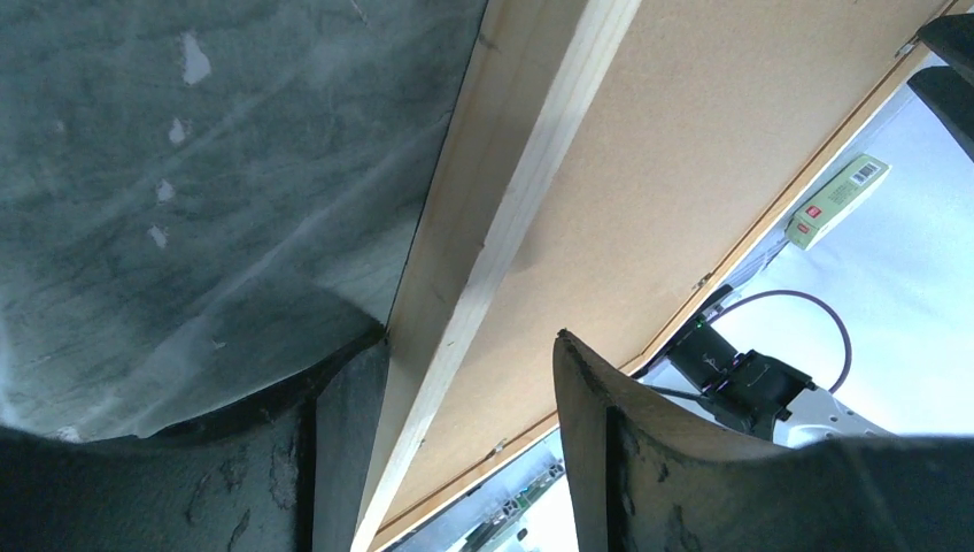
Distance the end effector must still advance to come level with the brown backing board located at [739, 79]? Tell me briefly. Around 7.9cm to go.
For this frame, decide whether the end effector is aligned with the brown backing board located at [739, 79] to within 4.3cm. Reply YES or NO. NO.
